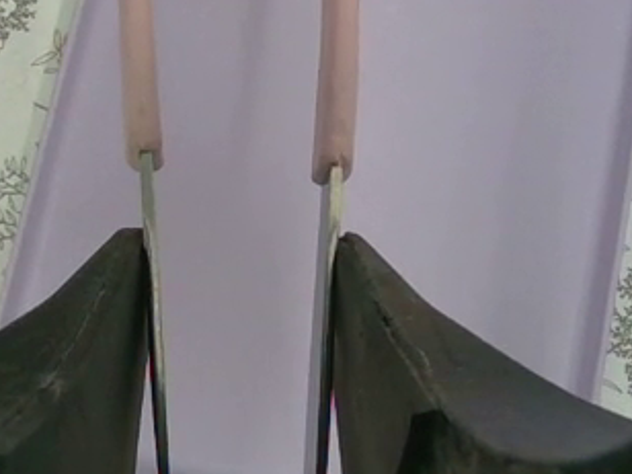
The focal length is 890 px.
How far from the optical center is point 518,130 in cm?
35.3

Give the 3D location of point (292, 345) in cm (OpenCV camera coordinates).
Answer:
(-1.0, 4.0, 33.9)

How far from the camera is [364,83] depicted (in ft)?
1.138

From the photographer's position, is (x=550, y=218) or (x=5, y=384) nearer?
(x=5, y=384)

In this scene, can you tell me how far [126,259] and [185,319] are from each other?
0.693ft

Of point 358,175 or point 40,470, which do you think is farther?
point 358,175

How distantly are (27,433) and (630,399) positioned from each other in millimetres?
324

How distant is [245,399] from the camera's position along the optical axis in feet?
1.102

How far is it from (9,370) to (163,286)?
0.818 ft

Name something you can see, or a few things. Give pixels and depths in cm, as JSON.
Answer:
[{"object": "tray", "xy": [516, 97], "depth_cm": 35.4}]

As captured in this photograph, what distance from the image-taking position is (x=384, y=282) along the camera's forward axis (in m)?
0.118

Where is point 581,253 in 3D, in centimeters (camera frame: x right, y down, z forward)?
(10.1, 0.5, 35.4)

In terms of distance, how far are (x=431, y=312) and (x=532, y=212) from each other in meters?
0.254

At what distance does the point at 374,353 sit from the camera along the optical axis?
10.0 cm

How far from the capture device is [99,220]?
1.089 ft

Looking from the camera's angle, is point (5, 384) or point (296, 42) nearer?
point (5, 384)

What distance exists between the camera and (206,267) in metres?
0.336

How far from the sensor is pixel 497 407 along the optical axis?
0.080 meters
